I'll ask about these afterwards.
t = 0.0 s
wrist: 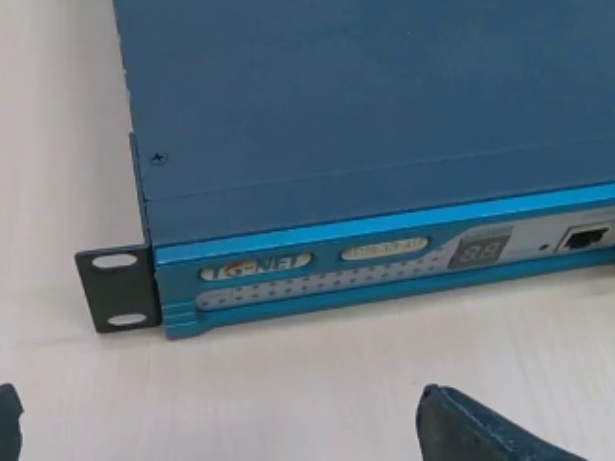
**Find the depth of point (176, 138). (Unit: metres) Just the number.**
0.211

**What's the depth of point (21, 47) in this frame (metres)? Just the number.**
0.279

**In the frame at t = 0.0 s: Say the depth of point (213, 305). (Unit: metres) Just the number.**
0.214

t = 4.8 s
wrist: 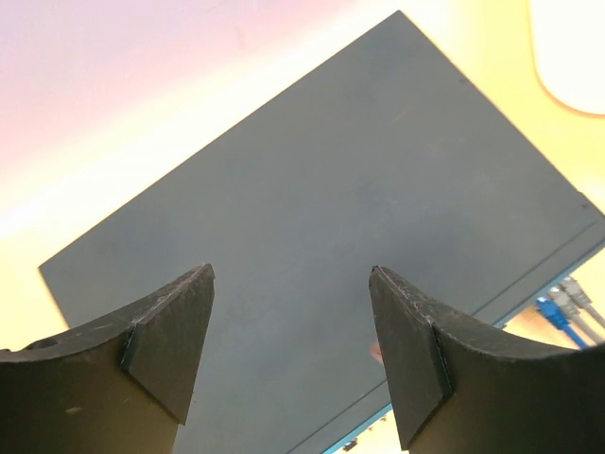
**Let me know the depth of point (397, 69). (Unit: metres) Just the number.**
0.349

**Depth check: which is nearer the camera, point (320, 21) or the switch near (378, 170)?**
switch near (378, 170)

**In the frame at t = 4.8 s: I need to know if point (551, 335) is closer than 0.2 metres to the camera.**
no

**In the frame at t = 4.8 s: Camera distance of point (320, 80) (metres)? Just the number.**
0.357

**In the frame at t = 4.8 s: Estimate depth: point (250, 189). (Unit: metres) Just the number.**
0.347

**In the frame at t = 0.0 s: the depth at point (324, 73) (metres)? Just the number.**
0.230

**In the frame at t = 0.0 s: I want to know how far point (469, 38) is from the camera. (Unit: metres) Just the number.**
0.244

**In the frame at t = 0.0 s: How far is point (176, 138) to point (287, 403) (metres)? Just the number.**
0.081

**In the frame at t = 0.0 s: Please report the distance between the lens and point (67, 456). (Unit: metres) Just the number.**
0.190

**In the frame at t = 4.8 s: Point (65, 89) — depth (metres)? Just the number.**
0.311

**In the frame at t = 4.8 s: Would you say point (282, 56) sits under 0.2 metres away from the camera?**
no

